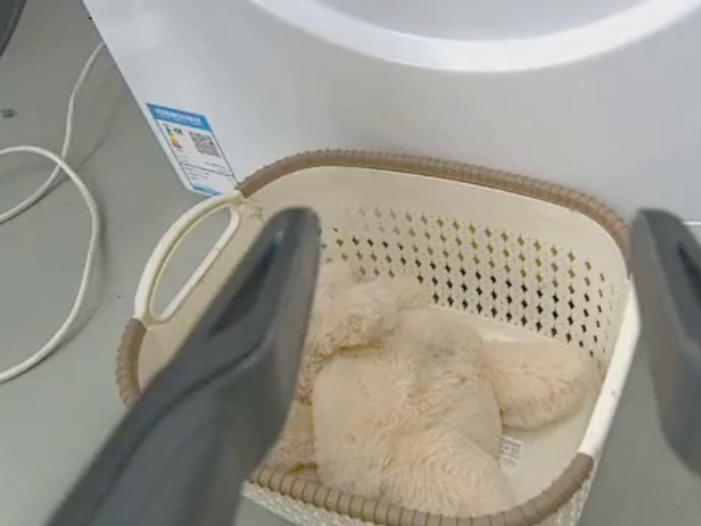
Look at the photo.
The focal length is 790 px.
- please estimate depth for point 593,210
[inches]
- It's 19.2 in away.
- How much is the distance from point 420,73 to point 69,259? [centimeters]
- Somewhere around 46.2 cm.
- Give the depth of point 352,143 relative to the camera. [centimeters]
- It's about 58.8 cm away.
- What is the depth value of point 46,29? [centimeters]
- Somewhere near 116.6 cm.
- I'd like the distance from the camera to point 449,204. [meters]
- I'd estimate 0.555 m.
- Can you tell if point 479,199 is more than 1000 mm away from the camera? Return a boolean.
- False
